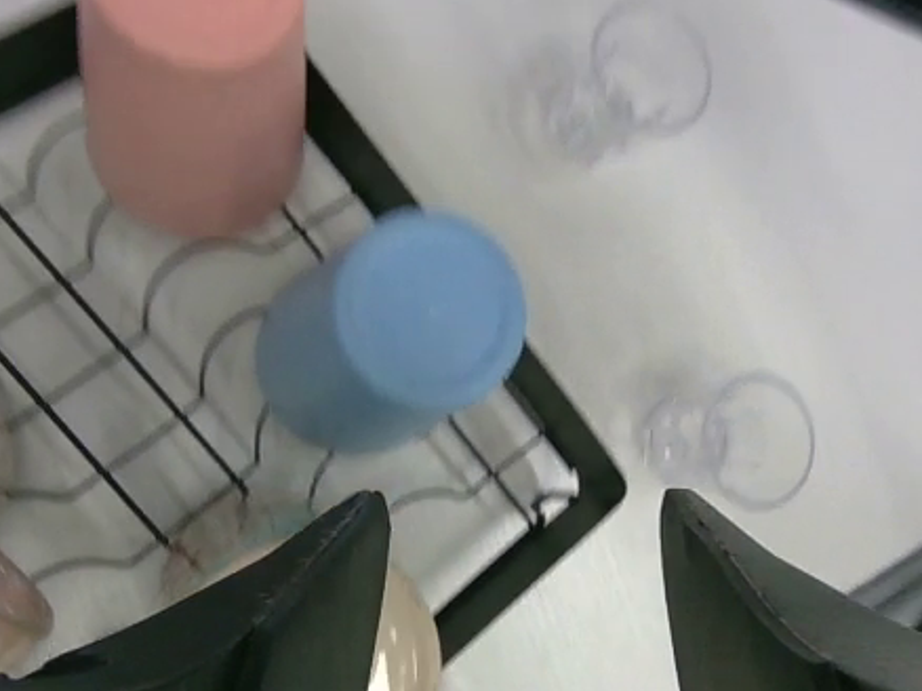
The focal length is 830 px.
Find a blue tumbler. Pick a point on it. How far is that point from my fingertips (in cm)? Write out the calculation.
Where the fingertips would meet: pixel (521, 511), depth ≈ 14.9 cm
Blue tumbler: pixel (401, 331), depth ≈ 24.1 cm
Forward = object depth − fingertip depth = 24.1 − 14.9 = 9.2 cm
Right of the fingertips ≈ -3.5 cm
Down from the fingertips ≈ -4.1 cm
Total distance = √(forward² + right² + down²) = √(9.2² + (-3.5)² + (-4.1)²) = 10.7 cm
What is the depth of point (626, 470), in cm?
43.5
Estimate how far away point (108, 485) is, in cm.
33.2
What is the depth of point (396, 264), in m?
0.242
